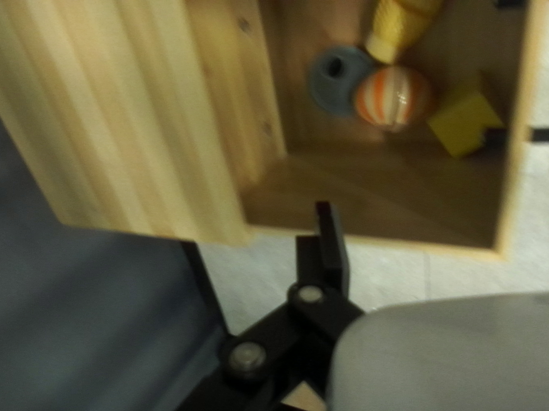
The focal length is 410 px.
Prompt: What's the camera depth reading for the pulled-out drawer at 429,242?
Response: 9 inches.

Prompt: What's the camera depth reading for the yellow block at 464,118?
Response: 11 inches.

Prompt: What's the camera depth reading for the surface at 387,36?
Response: 12 inches.

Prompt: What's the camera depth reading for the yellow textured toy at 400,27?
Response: 11 inches.

